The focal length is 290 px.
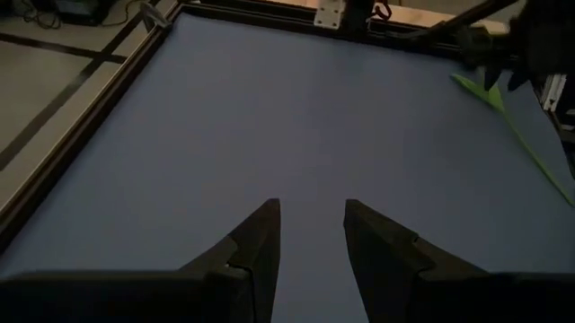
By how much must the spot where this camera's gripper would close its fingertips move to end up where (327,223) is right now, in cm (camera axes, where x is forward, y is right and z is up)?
(26.2, 3.8, -5.7)

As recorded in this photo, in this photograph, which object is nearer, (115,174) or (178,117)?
(115,174)

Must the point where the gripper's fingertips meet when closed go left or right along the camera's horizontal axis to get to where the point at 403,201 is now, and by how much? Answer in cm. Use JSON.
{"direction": "right", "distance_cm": 14.7}

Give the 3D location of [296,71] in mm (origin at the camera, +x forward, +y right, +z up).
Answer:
(540, 12, 173)

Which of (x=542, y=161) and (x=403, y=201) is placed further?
(x=542, y=161)

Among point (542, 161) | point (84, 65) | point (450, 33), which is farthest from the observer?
point (84, 65)

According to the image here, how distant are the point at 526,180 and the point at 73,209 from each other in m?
0.632

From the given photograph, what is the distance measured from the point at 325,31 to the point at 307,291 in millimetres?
507

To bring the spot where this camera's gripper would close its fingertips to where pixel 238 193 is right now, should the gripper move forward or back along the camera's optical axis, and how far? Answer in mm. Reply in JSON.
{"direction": "forward", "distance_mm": 280}

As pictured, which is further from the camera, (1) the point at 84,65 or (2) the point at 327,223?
(1) the point at 84,65

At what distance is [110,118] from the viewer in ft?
1.471

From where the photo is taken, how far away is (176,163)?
1.343 ft

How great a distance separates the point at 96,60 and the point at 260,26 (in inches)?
67.22

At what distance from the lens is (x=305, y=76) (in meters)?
0.531

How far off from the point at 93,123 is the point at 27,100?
1.659 m

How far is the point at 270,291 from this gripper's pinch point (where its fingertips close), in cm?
3.5

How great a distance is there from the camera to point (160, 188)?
38.6 centimetres

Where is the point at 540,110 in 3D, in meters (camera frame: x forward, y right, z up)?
(0.522, 0.455, 0.097)

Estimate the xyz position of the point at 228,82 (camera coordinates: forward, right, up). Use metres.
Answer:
(0.510, -0.107, 0.144)

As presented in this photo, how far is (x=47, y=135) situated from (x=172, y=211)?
5.118ft

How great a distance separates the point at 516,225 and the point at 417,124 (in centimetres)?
20.0

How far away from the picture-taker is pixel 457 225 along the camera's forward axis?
38.2 centimetres

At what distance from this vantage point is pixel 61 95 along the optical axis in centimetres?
162.8

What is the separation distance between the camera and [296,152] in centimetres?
43.4

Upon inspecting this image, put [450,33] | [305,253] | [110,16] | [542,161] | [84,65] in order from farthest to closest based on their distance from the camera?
[110,16]
[84,65]
[450,33]
[542,161]
[305,253]

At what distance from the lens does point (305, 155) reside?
431 millimetres

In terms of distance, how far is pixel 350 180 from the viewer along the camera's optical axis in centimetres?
41.2
